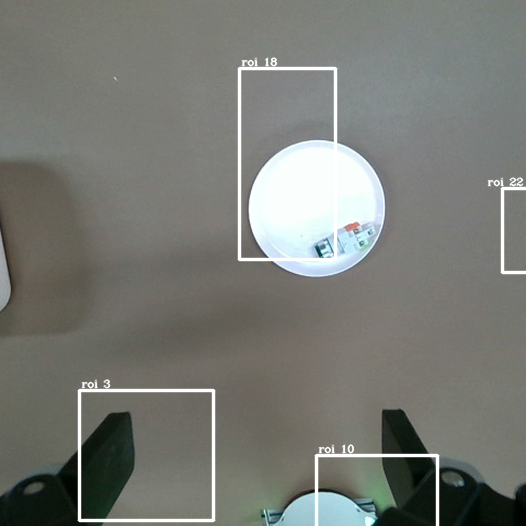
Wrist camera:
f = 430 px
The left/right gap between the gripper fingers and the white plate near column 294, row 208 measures 2.7cm right.
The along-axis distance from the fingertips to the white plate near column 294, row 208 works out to 43.9cm.
